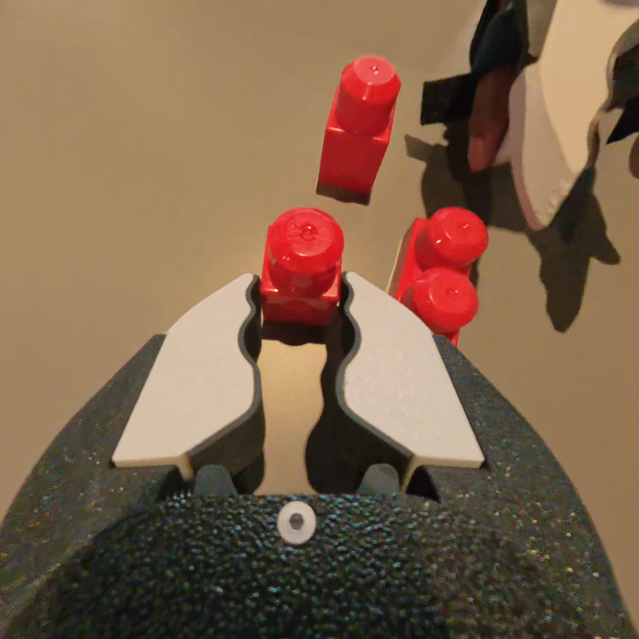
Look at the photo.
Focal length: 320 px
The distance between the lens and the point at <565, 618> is 4cm.
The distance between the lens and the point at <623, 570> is 15cm.
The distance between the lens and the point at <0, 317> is 14cm.
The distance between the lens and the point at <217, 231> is 17cm.
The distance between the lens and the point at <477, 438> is 7cm.
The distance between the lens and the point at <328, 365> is 16cm.
